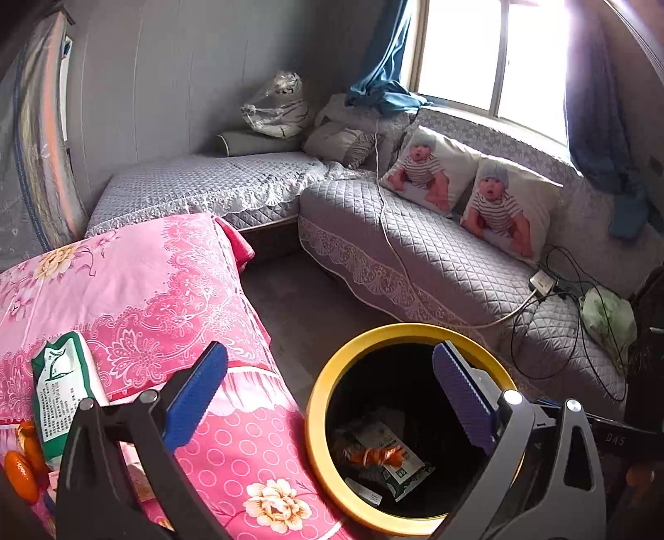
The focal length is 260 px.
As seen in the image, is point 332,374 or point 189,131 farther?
point 189,131

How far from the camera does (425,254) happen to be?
0.696 meters

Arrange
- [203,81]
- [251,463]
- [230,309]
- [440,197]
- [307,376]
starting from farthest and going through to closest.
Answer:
[203,81] → [440,197] → [307,376] → [230,309] → [251,463]

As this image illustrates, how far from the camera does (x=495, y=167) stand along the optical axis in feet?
2.778

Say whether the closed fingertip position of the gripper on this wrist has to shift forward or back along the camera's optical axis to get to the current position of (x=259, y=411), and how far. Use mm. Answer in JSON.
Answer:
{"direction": "forward", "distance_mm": 74}

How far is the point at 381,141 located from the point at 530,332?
4.175ft

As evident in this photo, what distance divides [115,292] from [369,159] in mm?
1398

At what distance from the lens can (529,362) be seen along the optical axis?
483 mm

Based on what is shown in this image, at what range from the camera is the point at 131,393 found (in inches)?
6.50

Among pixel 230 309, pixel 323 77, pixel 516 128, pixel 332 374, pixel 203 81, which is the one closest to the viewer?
pixel 332 374

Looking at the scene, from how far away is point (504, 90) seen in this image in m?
1.059

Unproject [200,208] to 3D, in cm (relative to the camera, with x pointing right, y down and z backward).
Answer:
(-49.0, -23.0, -84.4)

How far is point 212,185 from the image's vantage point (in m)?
0.945

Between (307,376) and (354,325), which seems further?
(354,325)

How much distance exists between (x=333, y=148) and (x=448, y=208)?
2.593 ft

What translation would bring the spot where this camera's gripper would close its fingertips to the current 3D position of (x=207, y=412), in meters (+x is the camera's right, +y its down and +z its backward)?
(-0.107, 0.087, -0.045)

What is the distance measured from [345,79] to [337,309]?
2.002 m

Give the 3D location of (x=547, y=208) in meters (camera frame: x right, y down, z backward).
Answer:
(0.849, -0.241, -0.718)

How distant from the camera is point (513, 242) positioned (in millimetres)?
791

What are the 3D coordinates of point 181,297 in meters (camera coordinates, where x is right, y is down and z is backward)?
(-0.185, 0.034, -0.275)

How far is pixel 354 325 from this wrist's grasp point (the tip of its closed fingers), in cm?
91.3

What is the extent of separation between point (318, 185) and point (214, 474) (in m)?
1.055

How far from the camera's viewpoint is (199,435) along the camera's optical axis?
6.10 inches

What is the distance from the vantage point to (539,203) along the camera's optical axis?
2.379 ft

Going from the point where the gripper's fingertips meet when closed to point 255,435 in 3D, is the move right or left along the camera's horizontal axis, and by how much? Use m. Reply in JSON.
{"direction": "left", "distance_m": 0.065}

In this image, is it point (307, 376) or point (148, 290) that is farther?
point (307, 376)

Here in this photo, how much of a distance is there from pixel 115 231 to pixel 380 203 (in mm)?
887
